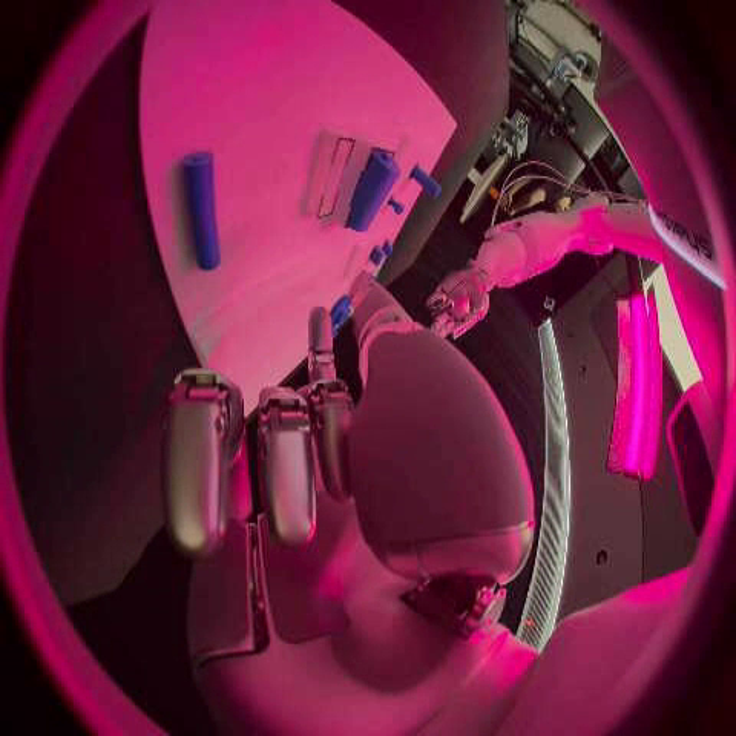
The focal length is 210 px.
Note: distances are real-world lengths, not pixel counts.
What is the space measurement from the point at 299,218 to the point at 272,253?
0.032 m

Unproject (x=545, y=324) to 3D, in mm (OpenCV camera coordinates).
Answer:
(2465, -462, 2107)

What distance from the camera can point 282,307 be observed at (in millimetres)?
216

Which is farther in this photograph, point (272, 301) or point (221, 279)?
point (272, 301)

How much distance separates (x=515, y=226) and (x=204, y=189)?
1.778ft

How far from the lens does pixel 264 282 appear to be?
6.42 inches

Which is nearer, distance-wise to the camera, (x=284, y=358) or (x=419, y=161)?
(x=419, y=161)

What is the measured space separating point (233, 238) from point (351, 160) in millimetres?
97

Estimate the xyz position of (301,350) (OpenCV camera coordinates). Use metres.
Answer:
(-0.110, -0.024, 0.360)

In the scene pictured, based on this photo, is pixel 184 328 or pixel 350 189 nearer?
pixel 184 328

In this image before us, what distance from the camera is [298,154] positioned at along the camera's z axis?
102 mm

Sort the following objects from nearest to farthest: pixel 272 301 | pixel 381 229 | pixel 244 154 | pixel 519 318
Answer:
pixel 244 154, pixel 272 301, pixel 381 229, pixel 519 318

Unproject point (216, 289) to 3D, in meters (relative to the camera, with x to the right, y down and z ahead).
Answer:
(-0.103, -0.044, 0.121)

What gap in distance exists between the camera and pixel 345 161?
0.406 feet

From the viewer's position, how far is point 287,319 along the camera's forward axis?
0.243m

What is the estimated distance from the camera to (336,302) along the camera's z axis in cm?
35.4

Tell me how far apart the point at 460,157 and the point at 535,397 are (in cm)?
216.5

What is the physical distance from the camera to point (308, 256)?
7.72 inches

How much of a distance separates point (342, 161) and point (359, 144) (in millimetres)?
17

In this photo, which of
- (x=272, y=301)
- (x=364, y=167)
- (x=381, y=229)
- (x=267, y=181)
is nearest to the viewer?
(x=267, y=181)

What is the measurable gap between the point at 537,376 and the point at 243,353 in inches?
104.53

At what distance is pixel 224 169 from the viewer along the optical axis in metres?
0.072

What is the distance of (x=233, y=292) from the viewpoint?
5.42 inches
